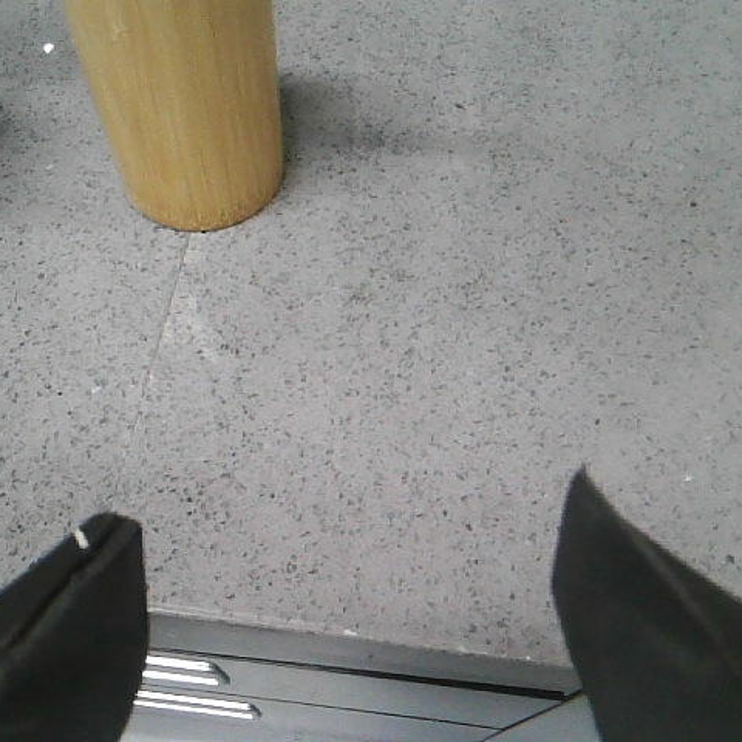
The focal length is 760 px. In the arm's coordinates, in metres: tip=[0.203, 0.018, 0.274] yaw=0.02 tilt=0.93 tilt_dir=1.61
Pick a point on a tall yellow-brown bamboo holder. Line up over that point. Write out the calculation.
Tall yellow-brown bamboo holder: pixel (178, 70)
Going straight down, the gripper lands at: (365, 715)
Offset right in the picture ~ -0.060 m
Offset up in the picture ~ 0.204 m
Picture right, in the arm's axes = (cos(yaw), sin(yaw)) = (cos(0.02), sin(0.02)) = (1.000, 0.020)
Picture up, in the arm's axes = (-sin(yaw), cos(yaw)) = (-0.020, 1.000)
Move = offset right * picture right + offset up * picture up = -0.060 * (1.000, 0.020) + 0.204 * (-0.020, 1.000) = (-0.064, 0.203) m
New position = tip + move = (0.203, 0.018) + (-0.064, 0.203) = (0.139, 0.221) m
Length of the move = sqrt((-0.064)**2 + 0.203**2) = 0.213 m
Lined up before moving (within 0.02 m)? 0.213 >= 0.02, so no
